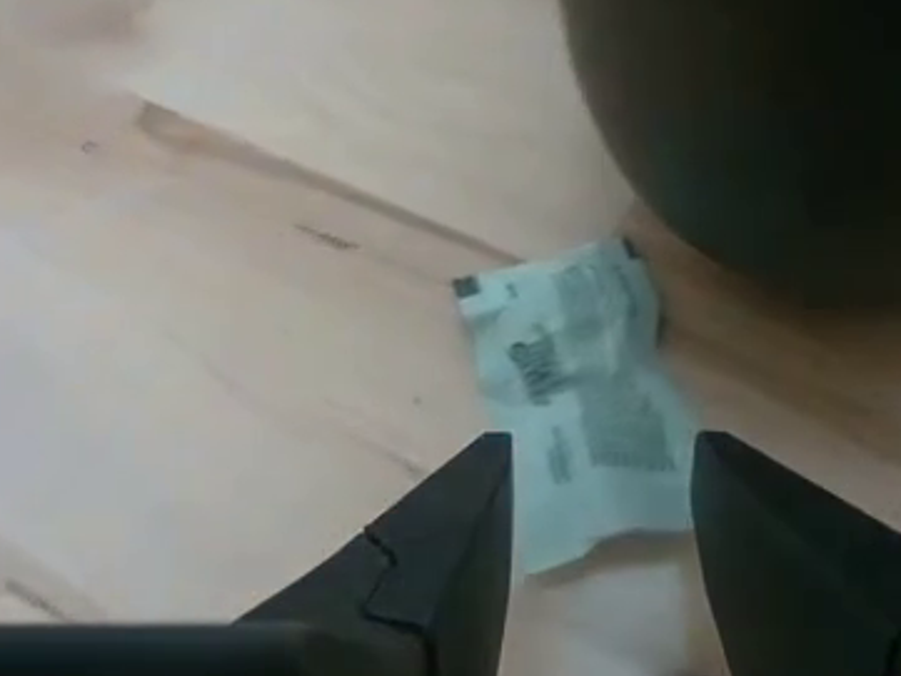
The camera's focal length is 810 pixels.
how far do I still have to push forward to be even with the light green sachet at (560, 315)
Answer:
Approximately 1.7in.
